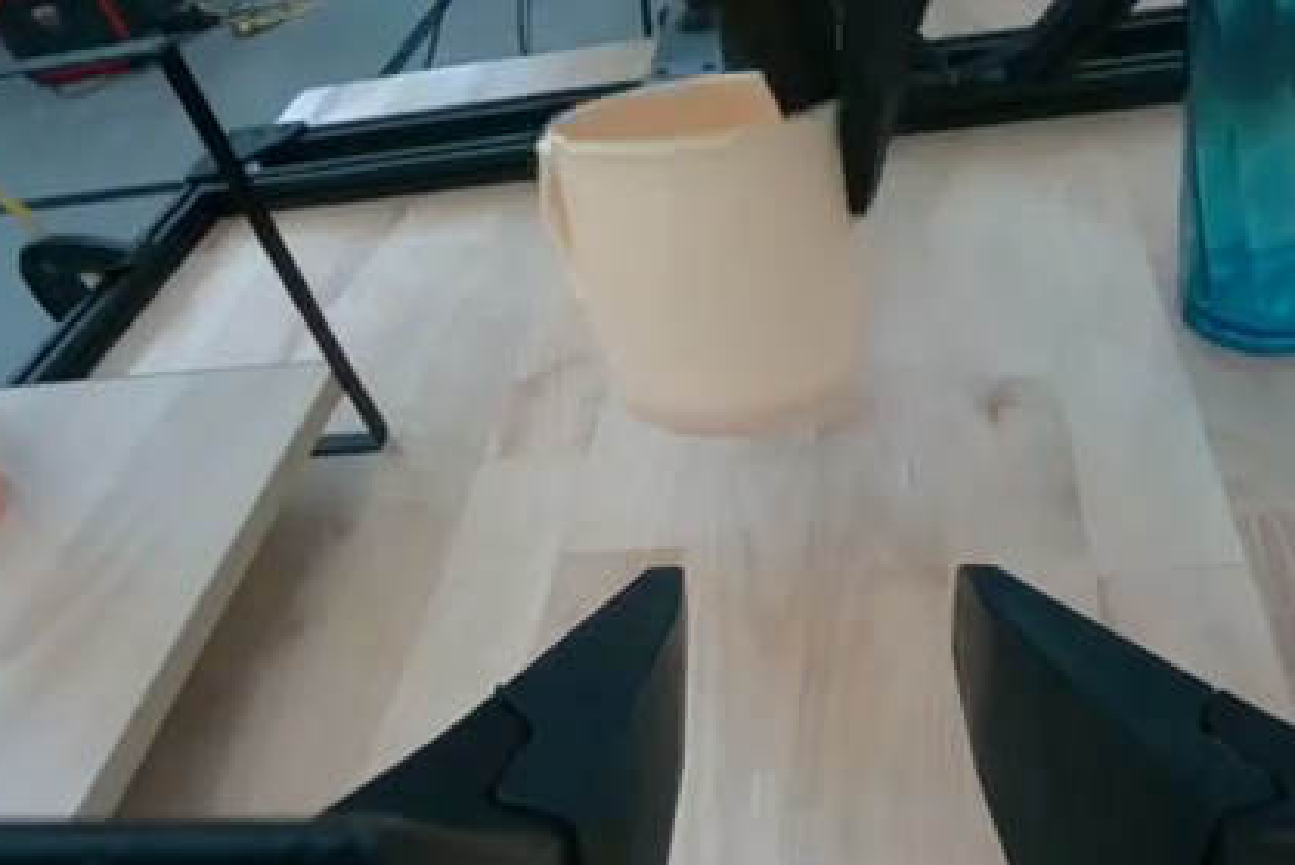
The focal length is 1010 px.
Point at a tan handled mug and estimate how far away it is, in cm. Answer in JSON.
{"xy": [701, 227], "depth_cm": 25.6}
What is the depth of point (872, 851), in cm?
27.3
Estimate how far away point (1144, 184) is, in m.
0.471
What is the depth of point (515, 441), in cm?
42.4
